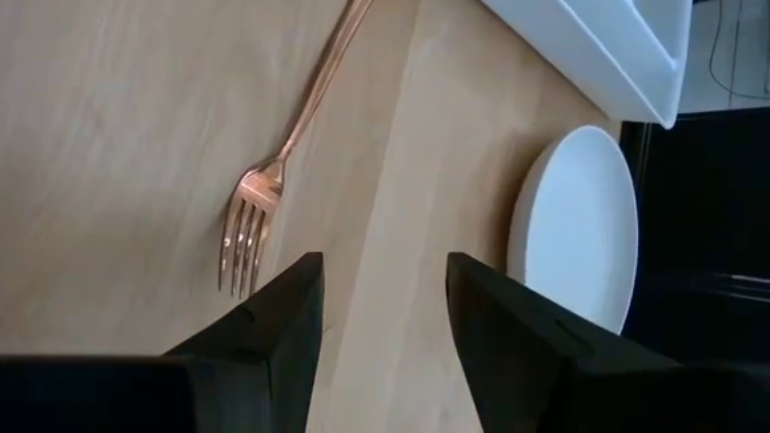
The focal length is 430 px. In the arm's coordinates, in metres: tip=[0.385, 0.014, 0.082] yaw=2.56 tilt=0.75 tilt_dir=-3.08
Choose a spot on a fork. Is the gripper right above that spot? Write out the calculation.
Fork: at (260, 187)
Where the gripper would land: (243, 249)
Error right in the image: about 0.007 m
Error up in the image: about 0.026 m
Image right, in the arm's axes = (cos(yaw), sin(yaw)) = (cos(2.56), sin(2.56)) = (-0.836, 0.549)
Image up, in the arm's axes = (-sin(yaw), cos(yaw)) = (-0.549, -0.836)
Move = error right * image right + error up * image up = 0.007 * (-0.836, 0.549) + 0.026 * (-0.549, -0.836) = (-0.020, -0.018) m
Goal = tip + move = (0.385, 0.014) + (-0.020, -0.018) = (0.365, -0.004) m
Length of the move = sqrt((-0.020)^2 + (-0.018)^2) = 0.027 m
Lined up (within 0.02 m)? 0.027 >= 0.02, so no
